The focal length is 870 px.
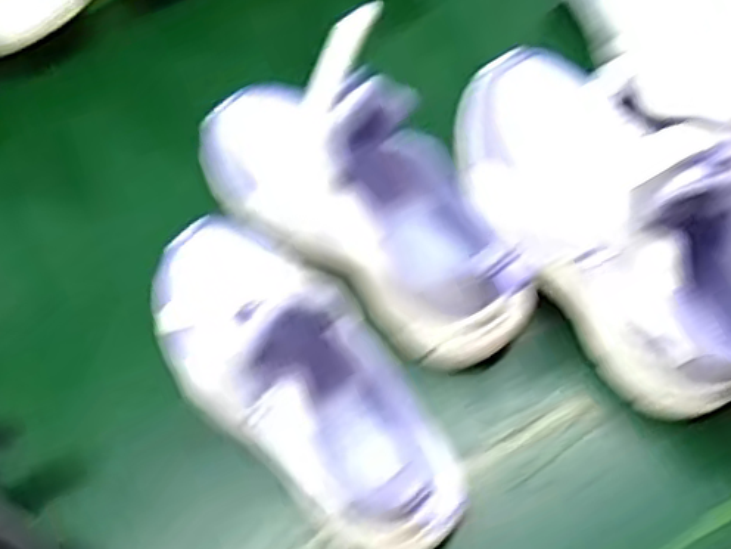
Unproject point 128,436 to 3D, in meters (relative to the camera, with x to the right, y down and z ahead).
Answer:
(-0.146, 0.100, 0.535)

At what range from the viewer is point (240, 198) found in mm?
575

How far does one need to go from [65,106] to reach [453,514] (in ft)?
1.430

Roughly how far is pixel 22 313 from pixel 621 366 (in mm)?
382

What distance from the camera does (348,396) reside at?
45.0 cm

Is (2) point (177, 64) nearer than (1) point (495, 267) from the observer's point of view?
No

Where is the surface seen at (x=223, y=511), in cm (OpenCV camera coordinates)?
(-8.5, 14.1, 51.3)

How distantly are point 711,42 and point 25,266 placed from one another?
467 millimetres

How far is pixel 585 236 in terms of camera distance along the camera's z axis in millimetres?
485

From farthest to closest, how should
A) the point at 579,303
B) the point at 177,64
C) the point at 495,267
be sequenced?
1. the point at 177,64
2. the point at 579,303
3. the point at 495,267

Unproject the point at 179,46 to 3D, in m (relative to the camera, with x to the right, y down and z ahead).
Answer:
(-0.149, -0.181, 0.710)

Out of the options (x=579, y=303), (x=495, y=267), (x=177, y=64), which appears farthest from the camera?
(x=177, y=64)

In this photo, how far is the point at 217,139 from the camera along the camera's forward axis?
0.572 metres

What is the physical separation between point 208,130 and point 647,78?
284mm

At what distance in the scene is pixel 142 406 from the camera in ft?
1.784

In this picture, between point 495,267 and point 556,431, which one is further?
point 556,431

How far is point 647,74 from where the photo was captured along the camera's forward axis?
563mm

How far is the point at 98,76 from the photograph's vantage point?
2.258 feet

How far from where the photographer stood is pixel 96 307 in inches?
22.57

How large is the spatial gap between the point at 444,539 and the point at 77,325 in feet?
0.899

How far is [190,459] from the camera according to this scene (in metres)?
0.529

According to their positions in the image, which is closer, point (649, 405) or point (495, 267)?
point (495, 267)

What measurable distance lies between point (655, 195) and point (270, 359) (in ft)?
0.686
